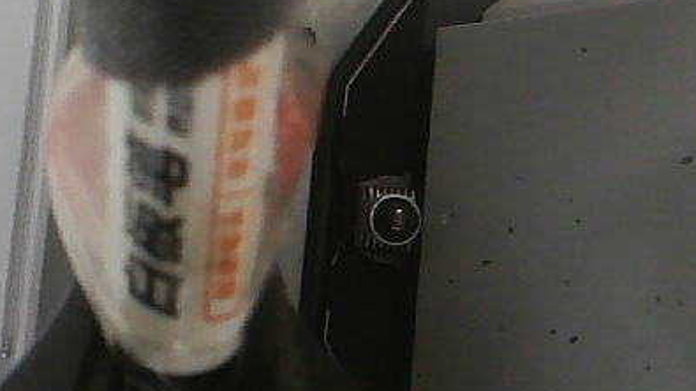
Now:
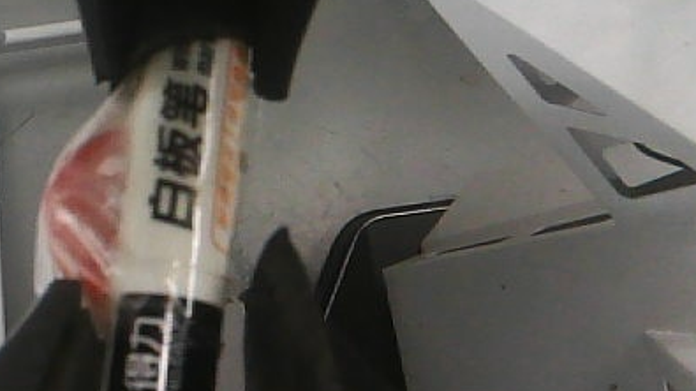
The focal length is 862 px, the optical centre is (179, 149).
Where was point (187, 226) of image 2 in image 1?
moved
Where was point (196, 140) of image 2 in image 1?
moved
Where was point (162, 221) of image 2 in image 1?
moved
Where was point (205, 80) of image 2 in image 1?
moved
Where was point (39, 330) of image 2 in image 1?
on the gripper
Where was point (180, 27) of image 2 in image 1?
moved
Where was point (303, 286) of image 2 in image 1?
on the gripper
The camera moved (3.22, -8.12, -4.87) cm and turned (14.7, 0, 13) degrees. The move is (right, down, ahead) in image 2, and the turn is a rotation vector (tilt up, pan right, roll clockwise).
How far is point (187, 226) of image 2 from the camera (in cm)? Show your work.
Match in image 1: it moved, so can't triangulate
Estimated depth: about 11.5 cm
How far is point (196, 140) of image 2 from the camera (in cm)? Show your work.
Match in image 1: it moved, so can't triangulate
Estimated depth: about 12.0 cm
